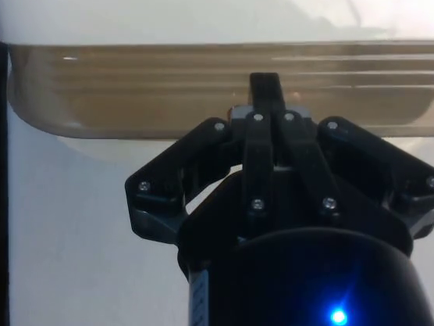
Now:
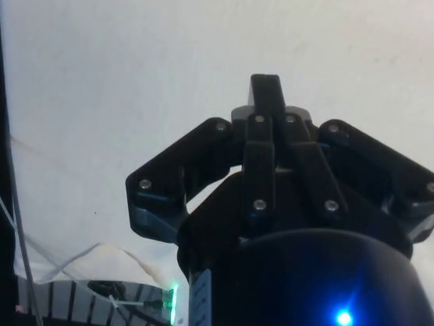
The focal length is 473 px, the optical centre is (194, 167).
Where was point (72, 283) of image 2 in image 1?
out of view
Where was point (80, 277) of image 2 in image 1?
out of view
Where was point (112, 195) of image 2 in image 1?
out of view
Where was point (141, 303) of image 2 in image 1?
out of view
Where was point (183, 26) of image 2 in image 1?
[154, 251]
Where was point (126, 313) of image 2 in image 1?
out of view
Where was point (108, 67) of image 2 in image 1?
[94, 287]
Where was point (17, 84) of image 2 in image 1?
[19, 307]
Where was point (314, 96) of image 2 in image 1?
hidden
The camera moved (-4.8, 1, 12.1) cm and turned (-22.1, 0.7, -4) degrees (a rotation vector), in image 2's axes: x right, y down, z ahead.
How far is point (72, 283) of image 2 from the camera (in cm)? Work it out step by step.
Same point in image 1: out of view, so can't triangulate
Depth by eye: about 88.3 cm
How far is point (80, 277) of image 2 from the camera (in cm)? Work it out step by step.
Same point in image 1: out of view, so can't triangulate
Depth by eye: about 84.2 cm
